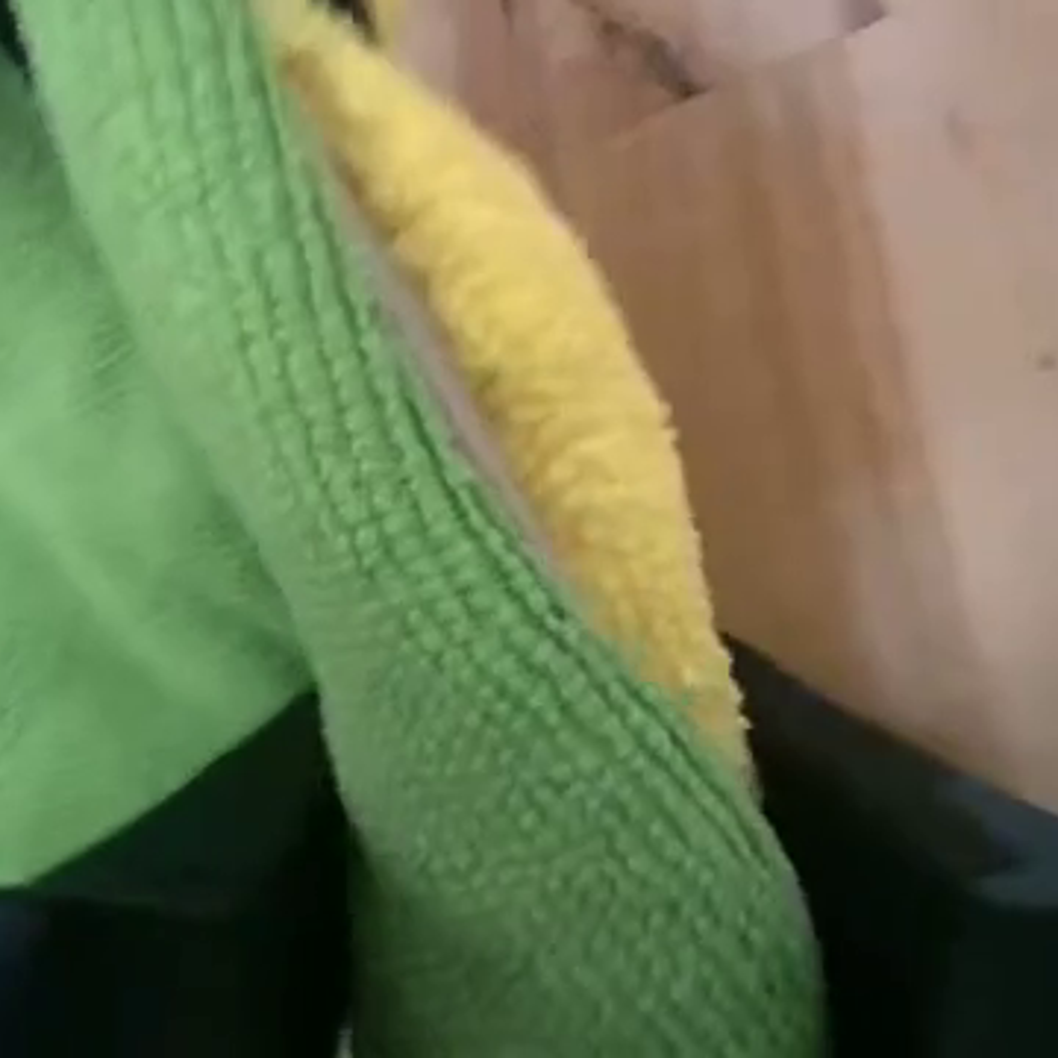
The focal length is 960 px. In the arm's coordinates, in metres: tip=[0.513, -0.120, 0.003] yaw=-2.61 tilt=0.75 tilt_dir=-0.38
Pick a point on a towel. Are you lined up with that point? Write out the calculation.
Towel: at (521, 739)
Spot straight below the gripper: (542, 704)
Error right in the picture ≈ 0.014 m (as if seen from straight overhead; perspective puts the point's pixel left of the landing spot)
Error up in the picture ≈ -0.005 m
Picture right, in the arm's axes = (cos(yaw), sin(yaw)) = (cos(-2.61), sin(-2.61)) = (-0.862, -0.507)
Picture up, in the arm's axes = (-sin(yaw), cos(yaw)) = (0.507, -0.862)
Move = error right · picture right + error up · picture up = 0.014 · (-0.862, -0.507) + (-0.005) · (0.507, -0.862) = (-0.015, -0.003) m
Target = tip + move = (0.513, -0.120) + (-0.015, -0.003) = (0.498, -0.123) m
Length of the move = √((-0.015)² + (-0.003)²) = 0.015 m
Lined up (within 0.02 m)? 0.015 < 0.02, so yes
